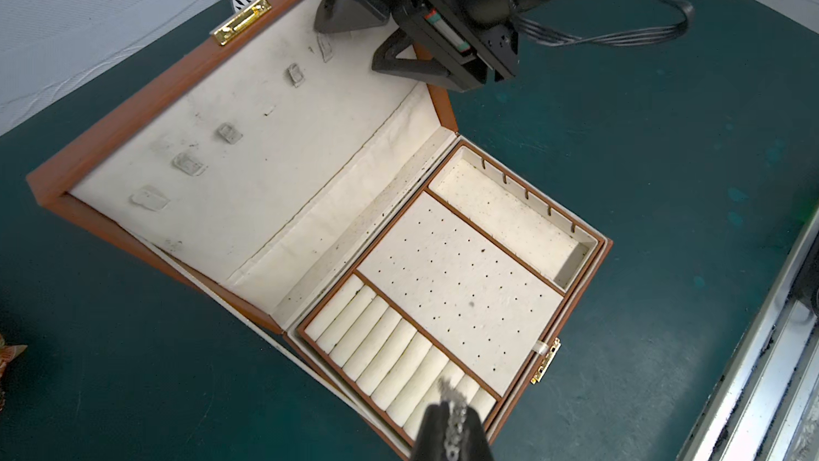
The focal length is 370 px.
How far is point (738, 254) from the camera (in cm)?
37.9
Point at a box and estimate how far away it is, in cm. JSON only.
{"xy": [289, 175], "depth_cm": 25.6}
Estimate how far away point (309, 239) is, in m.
0.291
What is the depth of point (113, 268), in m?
0.363
